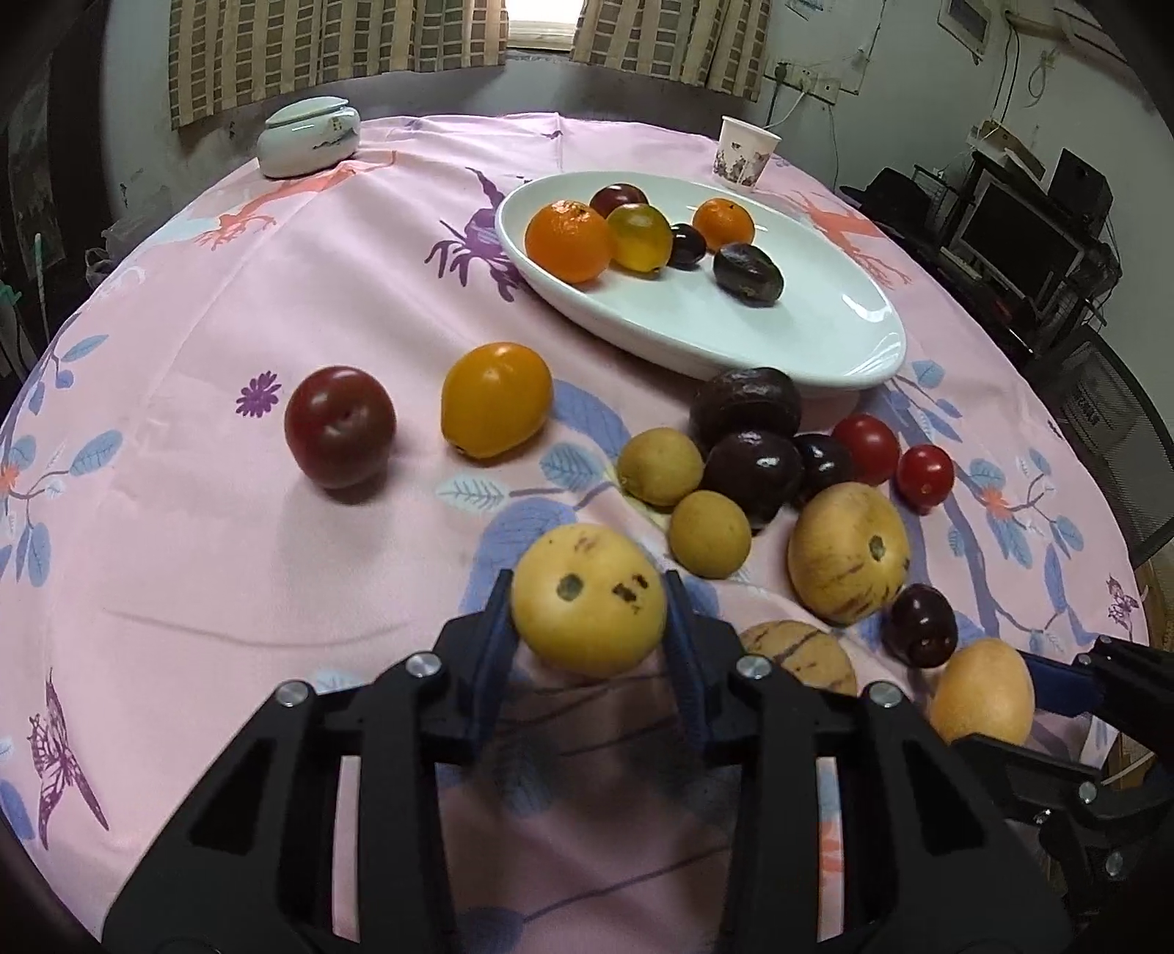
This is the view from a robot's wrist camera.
**If the paper cup stays put, which way does the lidded white pot at (312, 136) go to reach it, right or left?**
right

**Okay, so there's the lidded white pot at (312, 136). Is the orange fruit at (496, 401) farther from the camera than that, or closer?**
closer

**Would the orange fruit at (496, 401) turn out narrow enough for fingers spreading to 2 cm? Write 1 for yes and 0 for no.**
0

**If you start at the orange fruit at (496, 401) and move toward the paper cup in the picture, do you go down or up?**
up

**Which direction, right or left, would a robot push the dark red plum to get it to the spotted yellow fruit at (588, 613)?**
right

**relative to the spotted yellow fruit at (588, 613), is the dark red plum down or up in the photo**
up

